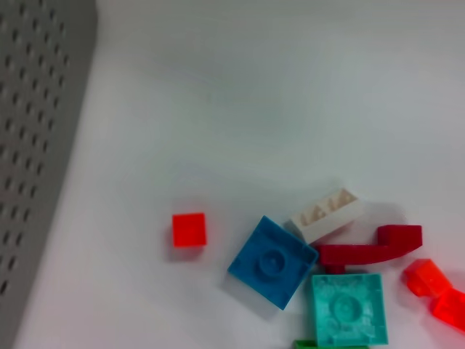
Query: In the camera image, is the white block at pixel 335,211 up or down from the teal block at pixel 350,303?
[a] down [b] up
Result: b
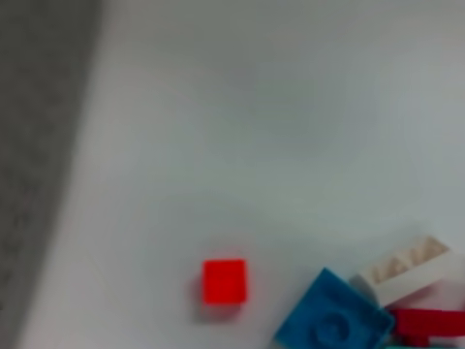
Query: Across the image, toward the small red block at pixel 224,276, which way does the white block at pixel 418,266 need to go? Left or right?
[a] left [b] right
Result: a
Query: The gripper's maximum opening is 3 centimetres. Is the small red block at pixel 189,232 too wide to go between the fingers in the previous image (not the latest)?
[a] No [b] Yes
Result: a
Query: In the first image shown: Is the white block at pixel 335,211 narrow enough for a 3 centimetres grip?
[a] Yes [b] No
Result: a
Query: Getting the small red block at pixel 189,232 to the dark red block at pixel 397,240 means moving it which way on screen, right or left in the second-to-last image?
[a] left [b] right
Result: b
